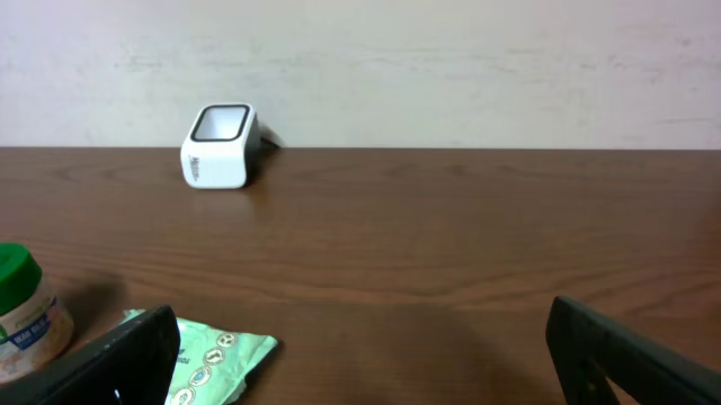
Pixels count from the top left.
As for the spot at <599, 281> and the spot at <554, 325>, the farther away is the spot at <599, 281>.
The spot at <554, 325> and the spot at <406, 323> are 21.8 centimeters apart.
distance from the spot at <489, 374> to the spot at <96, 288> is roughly 35.6 centimeters
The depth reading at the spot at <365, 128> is 58.8 centimeters.
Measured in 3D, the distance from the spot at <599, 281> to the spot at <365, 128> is 38.2 centimeters.
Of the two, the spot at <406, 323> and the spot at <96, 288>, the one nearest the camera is the spot at <406, 323>.
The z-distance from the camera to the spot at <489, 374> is 25.8 centimeters.
